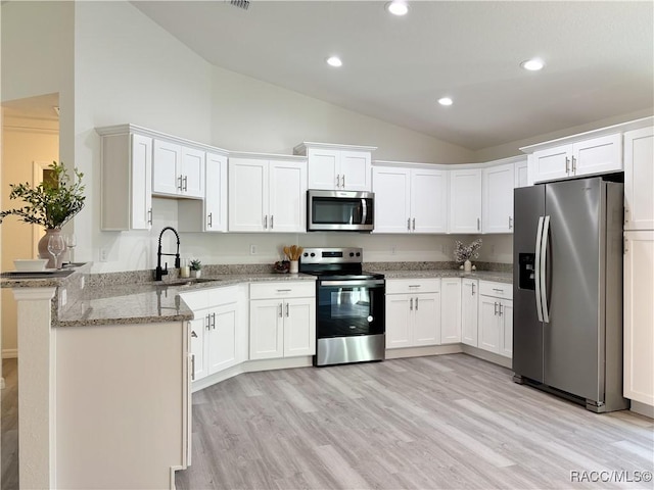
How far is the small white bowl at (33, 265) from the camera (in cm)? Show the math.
Opposite edges: (13, 265), (47, 264)
True size ≈ 15.8 cm
Size in pixels = √((47 − 13)² + (265 − 264)²) = 34 px
Focal length ≈ 450 px
Distance from the camera = focal length × true size ÷ size in pixels = 450 × 15.8 ÷ 34 = 209.1 cm
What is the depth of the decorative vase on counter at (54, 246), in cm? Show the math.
Opposite edges: (53, 228), (53, 269)
True size ≈ 21.2 cm
Size in pixels = 269 − 228 = 41 px
Distance from the camera = focal length × true size ÷ size in pixels = 450 × 21.2 ÷ 41 = 232.7 cm
